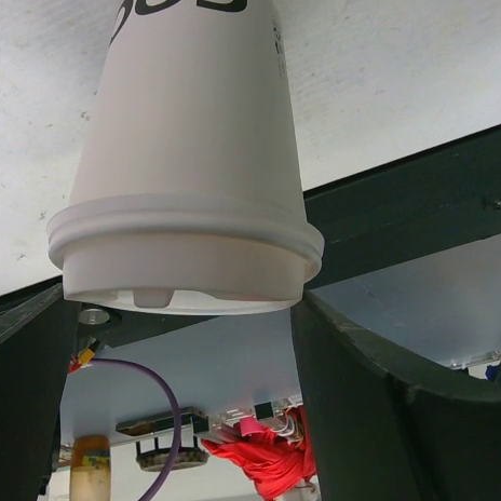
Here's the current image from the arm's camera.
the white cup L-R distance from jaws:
Right by 0.2 centimeters
